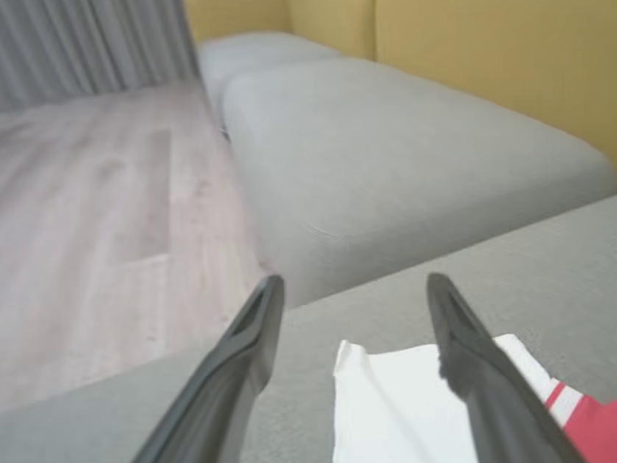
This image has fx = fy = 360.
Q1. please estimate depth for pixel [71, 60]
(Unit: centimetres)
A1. 295.0 centimetres

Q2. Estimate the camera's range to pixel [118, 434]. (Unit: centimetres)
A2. 24.1 centimetres

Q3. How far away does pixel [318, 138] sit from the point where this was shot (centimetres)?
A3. 67.4 centimetres

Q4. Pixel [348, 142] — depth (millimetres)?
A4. 628 millimetres

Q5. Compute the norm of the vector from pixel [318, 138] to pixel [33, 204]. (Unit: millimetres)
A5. 1330 millimetres

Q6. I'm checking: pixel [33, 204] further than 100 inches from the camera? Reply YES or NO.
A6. NO

